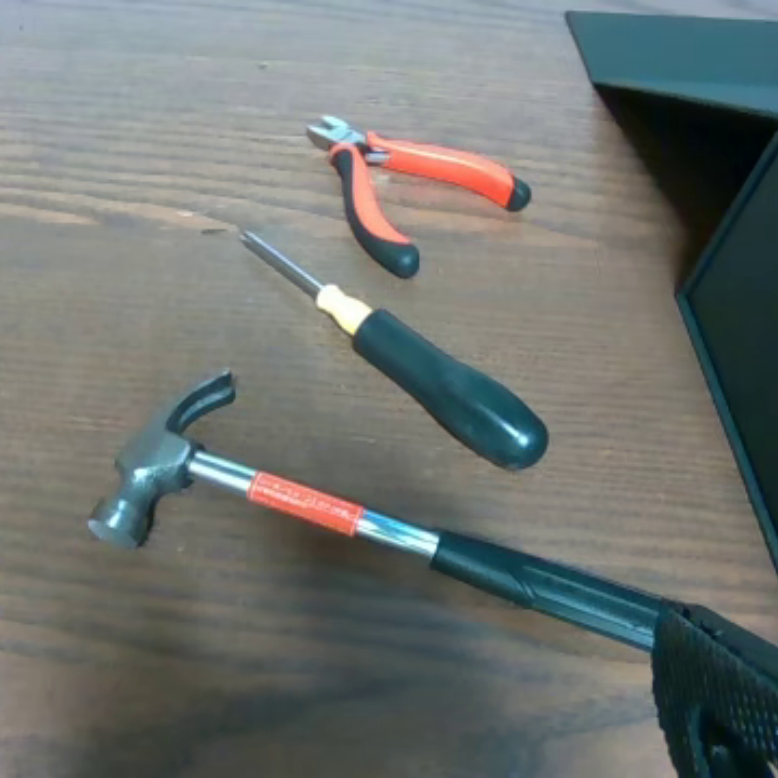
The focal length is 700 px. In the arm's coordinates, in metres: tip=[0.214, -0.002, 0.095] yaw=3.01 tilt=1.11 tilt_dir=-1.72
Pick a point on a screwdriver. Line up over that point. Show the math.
Screwdriver: at (467, 400)
Where the gripper would land: (303, 771)
Gap right in the picture ≈ 0.051 m
Gap up in the picture ≈ 0.107 m
Picture right, in the arm's axes = (cos(yaw), sin(yaw)) = (cos(3.01), sin(3.01)) = (-0.991, 0.131)
Picture up, in the arm's axes = (-sin(yaw), cos(yaw)) = (-0.131, -0.991)
Move = gap right × picture right + gap up × picture up = 0.051 × (-0.991, 0.131) + 0.107 × (-0.131, -0.991) = (-0.065, -0.099) m
Goal = tip + move = (0.214, -0.002) + (-0.065, -0.099) = (0.149, -0.101) m
Distance to move = √((-0.065)² + (-0.099)²) = 0.118 m
Lined up already (within 0.02 m)? 0.118 ≥ 0.02, so no
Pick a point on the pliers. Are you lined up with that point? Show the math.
Pliers: at (361, 150)
Where the gripper would land: (303, 771)
Gap right in the picture ≈ 0.021 m
Gap up in the picture ≈ 0.253 m
Picture right, in the arm's axes = (cos(yaw), sin(yaw)) = (cos(3.01), sin(3.01)) = (-0.991, 0.131)
Picture up, in the arm's axes = (-sin(yaw), cos(yaw)) = (-0.131, -0.991)
Move = gap right × picture right + gap up × picture up = 0.021 × (-0.991, 0.131) + 0.253 × (-0.131, -0.991) = (-0.054, -0.248) m
Goal = tip + move = (0.214, -0.002) + (-0.054, -0.248) = (0.160, -0.250) m
Distance to move = √((-0.054)² + (-0.248)²) = 0.254 m
Lined up (within 0.02 m)? 0.254 ≥ 0.02, so no
